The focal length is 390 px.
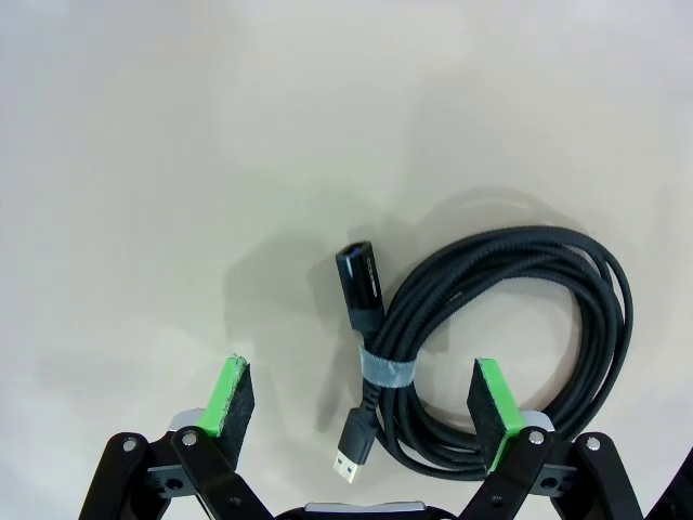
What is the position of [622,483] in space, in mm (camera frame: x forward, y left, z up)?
(68, -68, -52)

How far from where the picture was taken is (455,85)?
13.3cm

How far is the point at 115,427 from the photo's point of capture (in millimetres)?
175

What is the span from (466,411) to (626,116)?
0.157 meters

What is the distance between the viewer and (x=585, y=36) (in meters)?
0.125

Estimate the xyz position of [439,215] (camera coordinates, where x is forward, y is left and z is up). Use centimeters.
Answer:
(14.7, -3.6, 2.1)

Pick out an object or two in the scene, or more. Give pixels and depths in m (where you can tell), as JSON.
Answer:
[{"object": "USB plug", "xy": [352, 460], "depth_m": 0.151}, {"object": "grey band", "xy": [387, 371]}]

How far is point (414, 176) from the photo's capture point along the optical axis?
0.468 feet

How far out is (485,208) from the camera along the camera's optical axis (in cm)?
14.6

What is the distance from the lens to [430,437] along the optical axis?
161mm

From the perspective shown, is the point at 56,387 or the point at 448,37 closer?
the point at 448,37

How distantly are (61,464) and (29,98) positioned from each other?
0.222 metres

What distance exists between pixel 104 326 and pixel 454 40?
19.4 cm

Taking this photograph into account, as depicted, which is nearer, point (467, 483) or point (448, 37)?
point (448, 37)

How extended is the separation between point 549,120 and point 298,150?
10.1cm

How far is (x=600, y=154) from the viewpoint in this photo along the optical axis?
13.9cm

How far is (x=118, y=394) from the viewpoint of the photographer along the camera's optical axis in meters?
0.169

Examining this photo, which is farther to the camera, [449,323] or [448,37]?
[449,323]
